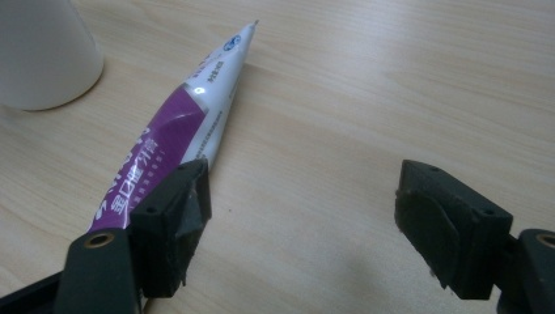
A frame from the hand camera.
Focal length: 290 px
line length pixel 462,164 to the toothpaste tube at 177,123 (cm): 15.3
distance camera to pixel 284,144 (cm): 16.5
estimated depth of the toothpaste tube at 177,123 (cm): 14.1
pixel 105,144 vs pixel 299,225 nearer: pixel 299,225
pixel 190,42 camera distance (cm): 22.3
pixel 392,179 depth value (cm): 15.0
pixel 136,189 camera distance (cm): 12.0
